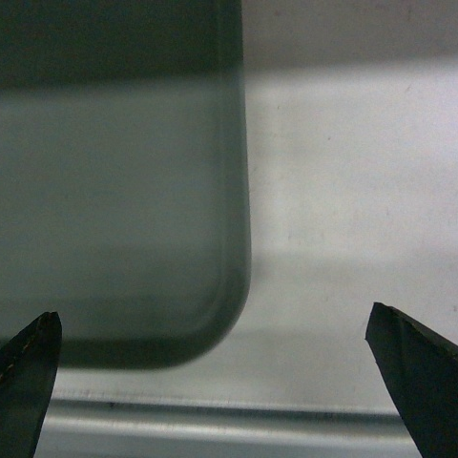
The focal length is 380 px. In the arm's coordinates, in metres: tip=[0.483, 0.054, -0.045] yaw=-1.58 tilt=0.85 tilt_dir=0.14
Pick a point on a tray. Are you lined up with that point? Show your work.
Tray: pixel (57, 191)
Spot straight below the gripper: (222, 332)
Error right in the image ≈ -0.069 m
Error up in the image ≈ 0.058 m
Image right, in the arm's axes = (cos(yaw), sin(yaw)) = (cos(-1.58), sin(-1.58)) = (-0.009, -1.000)
Image up, in the arm's axes = (-sin(yaw), cos(yaw)) = (1.000, -0.009)
Move = error right × image right + error up × image up = -0.069 × (-0.009, -1.000) + 0.058 × (1.000, -0.009) = (0.059, 0.068) m
Target = tip + move = (0.483, 0.054) + (0.059, 0.068) = (0.542, 0.122) m
Distance to move = √(0.059² + 0.068²) = 0.090 m
Lined up (within 0.02 m)? 0.090 ≥ 0.02, so no
